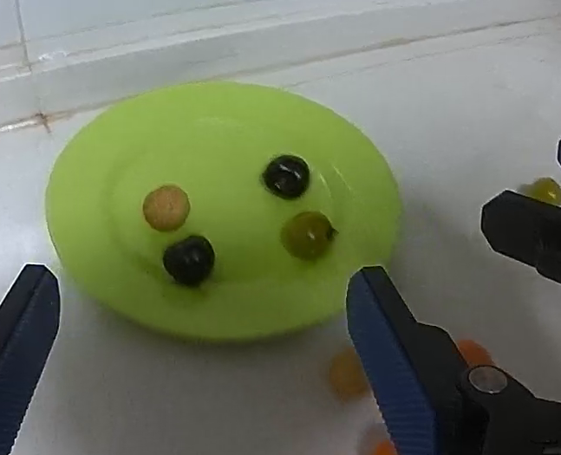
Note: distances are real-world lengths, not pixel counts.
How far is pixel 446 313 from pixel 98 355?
19.5cm

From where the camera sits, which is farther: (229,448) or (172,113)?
(172,113)

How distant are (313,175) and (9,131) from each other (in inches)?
9.10

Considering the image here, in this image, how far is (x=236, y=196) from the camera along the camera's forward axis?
34.1cm

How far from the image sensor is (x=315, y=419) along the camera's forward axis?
0.25m

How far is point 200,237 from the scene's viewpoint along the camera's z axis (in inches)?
11.29

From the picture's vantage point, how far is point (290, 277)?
0.984 feet

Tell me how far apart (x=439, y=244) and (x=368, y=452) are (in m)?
0.15

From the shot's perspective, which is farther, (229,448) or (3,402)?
(229,448)

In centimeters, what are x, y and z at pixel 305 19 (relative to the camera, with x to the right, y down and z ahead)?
(2.5, -17.9, 43.8)

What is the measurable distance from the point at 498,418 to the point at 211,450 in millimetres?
190

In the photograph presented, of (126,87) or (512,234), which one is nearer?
(512,234)

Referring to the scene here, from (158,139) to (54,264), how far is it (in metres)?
0.12

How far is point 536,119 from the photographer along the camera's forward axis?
0.45 metres

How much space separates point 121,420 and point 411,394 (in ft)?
0.63

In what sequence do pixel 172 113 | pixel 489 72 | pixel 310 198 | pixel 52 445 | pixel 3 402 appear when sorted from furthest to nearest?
pixel 489 72
pixel 172 113
pixel 310 198
pixel 52 445
pixel 3 402

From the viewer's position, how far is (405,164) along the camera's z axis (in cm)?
38.7

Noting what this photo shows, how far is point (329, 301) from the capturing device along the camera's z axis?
0.924ft

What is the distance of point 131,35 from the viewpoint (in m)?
0.38

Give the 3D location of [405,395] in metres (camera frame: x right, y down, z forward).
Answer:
(0.022, 0.029, 0.088)

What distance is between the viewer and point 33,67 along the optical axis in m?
0.35

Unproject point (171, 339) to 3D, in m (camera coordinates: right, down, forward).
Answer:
(-0.056, 0.060, 0.273)

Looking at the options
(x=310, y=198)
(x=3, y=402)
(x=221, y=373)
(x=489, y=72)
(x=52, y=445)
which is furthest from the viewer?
(x=489, y=72)
